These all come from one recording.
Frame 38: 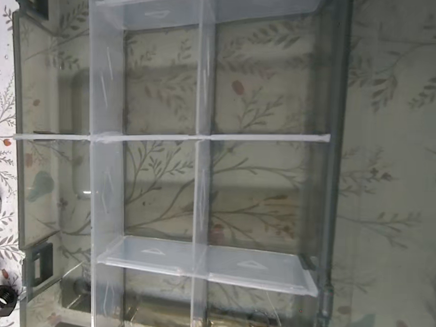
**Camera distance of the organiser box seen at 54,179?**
Its depth is about 25.1 cm.

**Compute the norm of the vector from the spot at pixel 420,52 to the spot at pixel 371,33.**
I'd say 2.8 cm.

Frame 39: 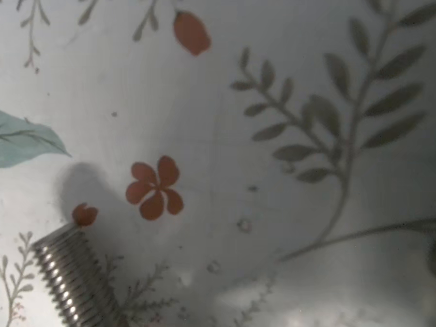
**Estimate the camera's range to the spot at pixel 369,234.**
Estimated at 8.5 cm.

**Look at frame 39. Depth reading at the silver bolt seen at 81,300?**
Looks like 7.6 cm.

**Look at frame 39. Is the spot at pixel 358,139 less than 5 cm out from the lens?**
No

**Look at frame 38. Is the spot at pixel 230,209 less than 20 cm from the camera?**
No

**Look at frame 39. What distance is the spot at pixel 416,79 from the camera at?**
It's roughly 7.7 cm from the lens.

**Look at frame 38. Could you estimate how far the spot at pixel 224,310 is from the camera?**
About 24.7 cm.

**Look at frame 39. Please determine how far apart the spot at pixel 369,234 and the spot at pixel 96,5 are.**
Just about 8.0 cm.

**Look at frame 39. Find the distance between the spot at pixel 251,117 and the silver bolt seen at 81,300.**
Looks like 5.9 cm.

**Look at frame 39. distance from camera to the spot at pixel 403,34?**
It's about 7.5 cm away.

